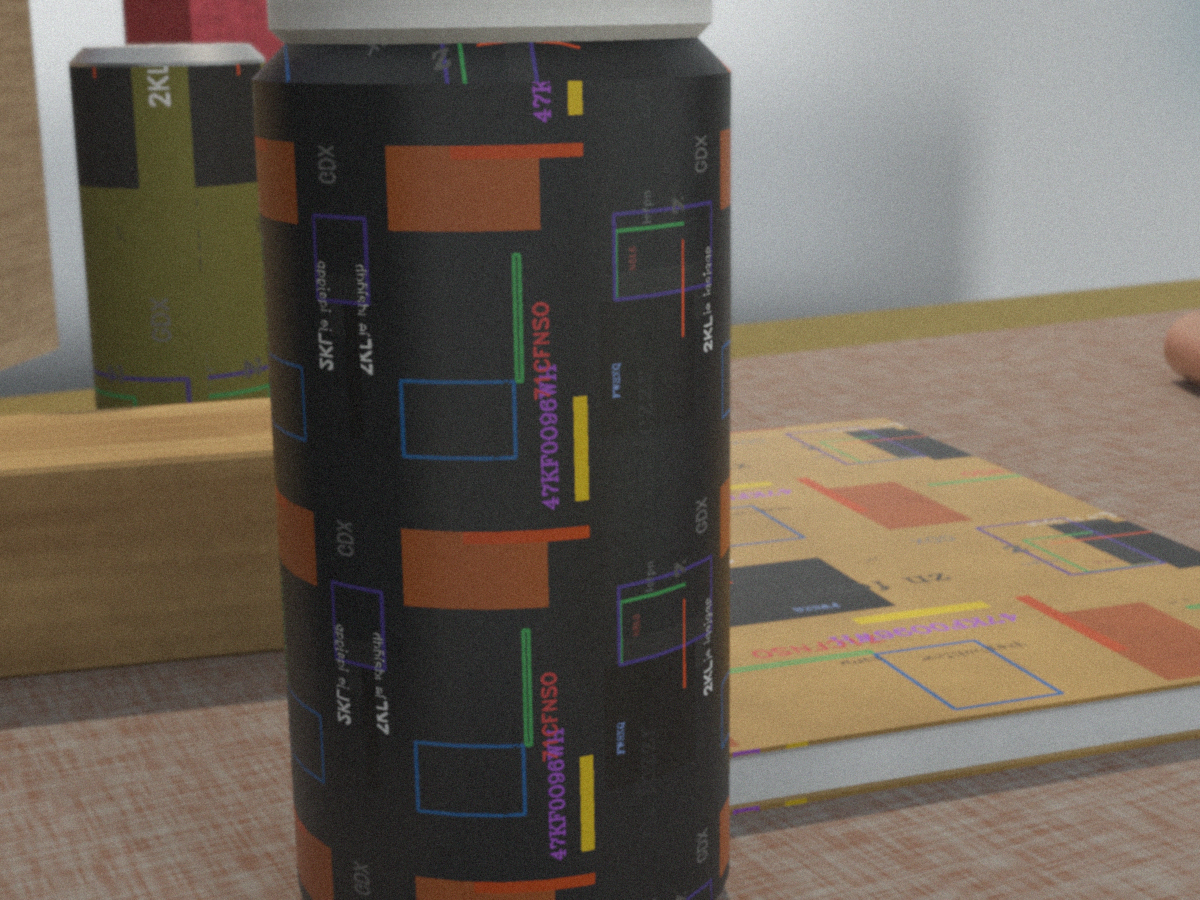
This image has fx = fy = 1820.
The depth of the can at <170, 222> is four hundred eighty-nine millimetres.
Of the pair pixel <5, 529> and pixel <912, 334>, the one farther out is pixel <912, 334>.
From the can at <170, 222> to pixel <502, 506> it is two hundred seventy millimetres.
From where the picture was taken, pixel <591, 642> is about two hundred fifty-six millimetres away.
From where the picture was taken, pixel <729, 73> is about two hundred sixty-three millimetres away.
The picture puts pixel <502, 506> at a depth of two hundred forty-nine millimetres.
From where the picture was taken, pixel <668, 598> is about two hundred sixty-two millimetres away.
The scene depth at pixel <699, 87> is two hundred fifty-one millimetres.
